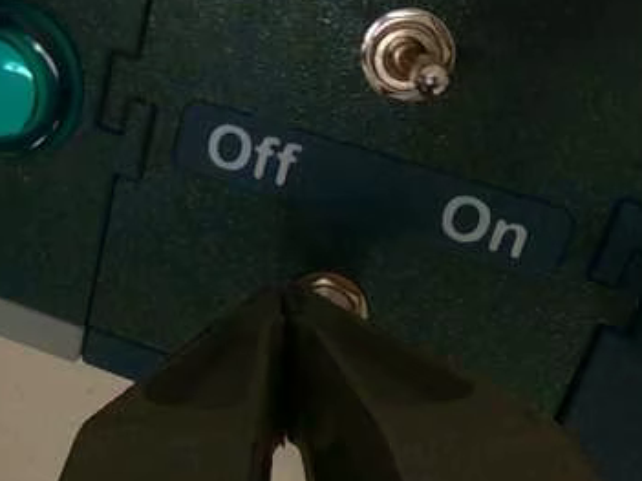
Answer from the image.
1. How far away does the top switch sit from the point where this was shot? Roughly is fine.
approximately 142 millimeters
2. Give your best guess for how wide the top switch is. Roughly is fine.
approximately 17 millimeters
